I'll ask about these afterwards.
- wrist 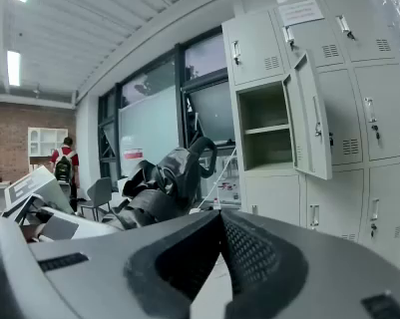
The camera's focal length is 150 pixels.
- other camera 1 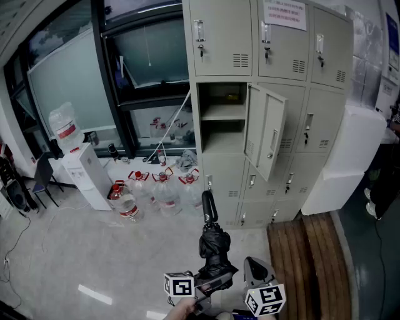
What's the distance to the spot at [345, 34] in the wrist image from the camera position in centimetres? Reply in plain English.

I'd say 34 cm.

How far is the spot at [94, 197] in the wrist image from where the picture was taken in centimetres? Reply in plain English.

About 186 cm from the camera.

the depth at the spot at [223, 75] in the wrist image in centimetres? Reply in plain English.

Close to 134 cm.

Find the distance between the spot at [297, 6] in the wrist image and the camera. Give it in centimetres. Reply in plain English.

Around 43 cm.

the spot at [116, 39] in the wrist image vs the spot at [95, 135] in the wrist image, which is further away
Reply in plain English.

The spot at [95, 135] in the wrist image, it's more distant.

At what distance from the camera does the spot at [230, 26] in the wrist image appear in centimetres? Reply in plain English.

The spot at [230, 26] in the wrist image sits about 66 cm away.

